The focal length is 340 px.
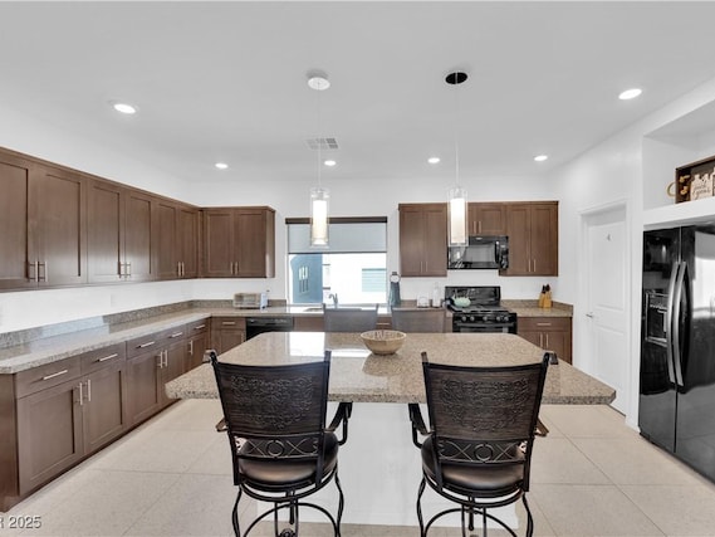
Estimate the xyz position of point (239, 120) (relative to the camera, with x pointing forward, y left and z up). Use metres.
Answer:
(3.04, 1.03, 1.30)

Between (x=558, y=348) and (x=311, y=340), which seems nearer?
(x=311, y=340)

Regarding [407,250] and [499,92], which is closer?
[499,92]

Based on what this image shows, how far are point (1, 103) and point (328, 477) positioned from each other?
3.61 metres

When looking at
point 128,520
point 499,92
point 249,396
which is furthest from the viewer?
point 499,92

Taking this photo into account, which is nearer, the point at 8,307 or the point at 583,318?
the point at 8,307

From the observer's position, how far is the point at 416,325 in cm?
295

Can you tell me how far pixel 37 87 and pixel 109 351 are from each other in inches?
79.4

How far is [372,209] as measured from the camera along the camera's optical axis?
5.05m

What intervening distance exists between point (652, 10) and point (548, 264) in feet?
10.8

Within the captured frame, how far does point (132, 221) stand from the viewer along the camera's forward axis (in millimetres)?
3610

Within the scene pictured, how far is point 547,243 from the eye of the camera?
4534 mm

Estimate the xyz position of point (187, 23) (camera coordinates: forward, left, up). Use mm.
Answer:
(1851, 894, 1298)

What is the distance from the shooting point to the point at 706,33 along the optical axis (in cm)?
185

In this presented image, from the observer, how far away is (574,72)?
2.23 meters

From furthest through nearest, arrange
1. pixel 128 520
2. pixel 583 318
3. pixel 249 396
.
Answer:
pixel 583 318 > pixel 128 520 > pixel 249 396

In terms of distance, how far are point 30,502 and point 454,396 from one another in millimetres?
2876

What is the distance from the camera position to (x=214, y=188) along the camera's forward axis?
5214 millimetres

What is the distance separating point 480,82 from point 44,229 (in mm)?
3380

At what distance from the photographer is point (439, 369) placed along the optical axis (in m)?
1.22

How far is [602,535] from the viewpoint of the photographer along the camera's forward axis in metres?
1.86

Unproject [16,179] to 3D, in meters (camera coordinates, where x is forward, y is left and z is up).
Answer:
(2.48, 2.36, 0.62)

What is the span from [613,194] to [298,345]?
133 inches
